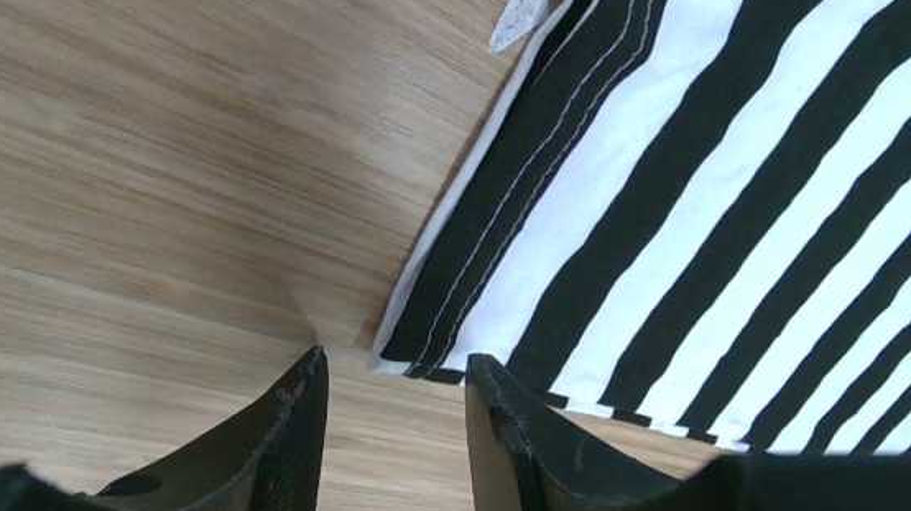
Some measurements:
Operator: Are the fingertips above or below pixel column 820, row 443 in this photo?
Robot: above
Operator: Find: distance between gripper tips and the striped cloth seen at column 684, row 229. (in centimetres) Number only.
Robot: 8.3
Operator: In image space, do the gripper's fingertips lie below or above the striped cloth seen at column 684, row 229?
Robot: below
